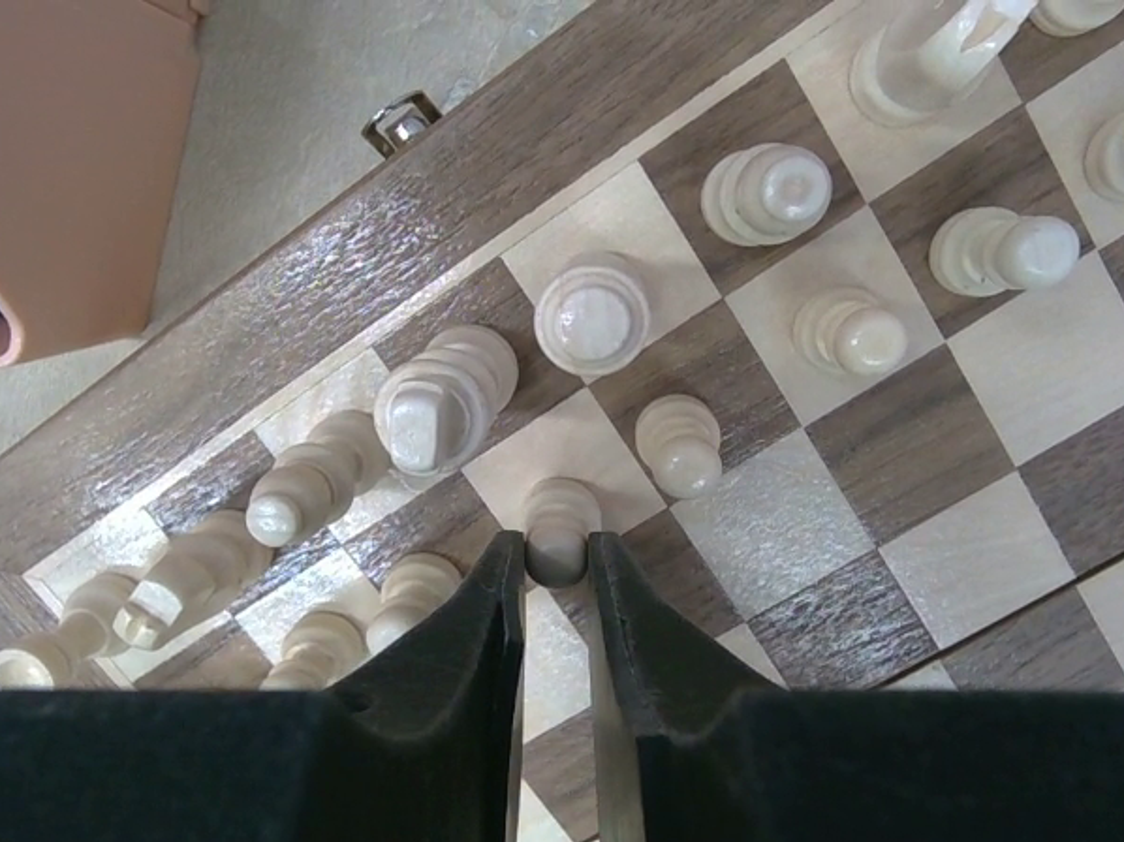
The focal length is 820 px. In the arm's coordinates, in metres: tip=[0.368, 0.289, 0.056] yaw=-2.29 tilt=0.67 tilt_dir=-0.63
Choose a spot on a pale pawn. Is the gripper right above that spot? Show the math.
Pale pawn: pixel (1000, 252)
Spot straight below the gripper: (557, 547)
Gap right in the picture: about 0.071 m
Gap up in the picture: about 0.052 m
Picture right, in the arm's axes = (cos(yaw), sin(yaw)) = (cos(-2.29), sin(-2.29)) = (-0.659, -0.752)
Picture up, in the arm's axes = (-sin(yaw), cos(yaw)) = (0.752, -0.659)
Move = gap right * picture right + gap up * picture up = 0.071 * (-0.659, -0.752) + 0.052 * (0.752, -0.659) = (-0.008, -0.088) m
New position = tip + move = (0.368, 0.289) + (-0.008, -0.088) = (0.360, 0.201) m
Distance to move = sqrt((-0.008)^2 + (-0.088)^2) = 0.088 m
Lined up (within 0.02 m)? 0.088 >= 0.02, so no
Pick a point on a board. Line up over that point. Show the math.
Board: pixel (1034, 515)
Spot straight below the gripper: (557, 547)
Gap right in the picture: about 0.094 m
Gap up in the picture: about 0.002 m
Picture right, in the arm's axes = (cos(yaw), sin(yaw)) = (cos(-2.29), sin(-2.29)) = (-0.659, -0.752)
Picture up, in the arm's axes = (-sin(yaw), cos(yaw)) = (0.752, -0.659)
Move = gap right * picture right + gap up * picture up = 0.094 * (-0.659, -0.752) + 0.002 * (0.752, -0.659) = (-0.060, -0.072) m
New position = tip + move = (0.368, 0.289) + (-0.060, -0.072) = (0.308, 0.217) m
Distance to move = sqrt((-0.060)^2 + (-0.072)^2) = 0.094 m
Lined up before the move (within 0.02 m)? 0.094 >= 0.02, so no
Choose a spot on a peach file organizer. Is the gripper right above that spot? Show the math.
Peach file organizer: pixel (15, 102)
Spot straight below the gripper: (557, 547)
Gap right in the picture: about -0.081 m
Gap up in the picture: about 0.074 m
Picture right, in the arm's axes = (cos(yaw), sin(yaw)) = (cos(-2.29), sin(-2.29)) = (-0.659, -0.752)
Picture up, in the arm's axes = (-sin(yaw), cos(yaw)) = (0.752, -0.659)
Move = gap right * picture right + gap up * picture up = -0.081 * (-0.659, -0.752) + 0.074 * (0.752, -0.659) = (0.109, 0.012) m
New position = tip + move = (0.368, 0.289) + (0.109, 0.012) = (0.477, 0.301) m
Distance to move = sqrt(0.109^2 + 0.012^2) = 0.110 m
Lined up (within 0.02 m)? 0.110 >= 0.02, so no
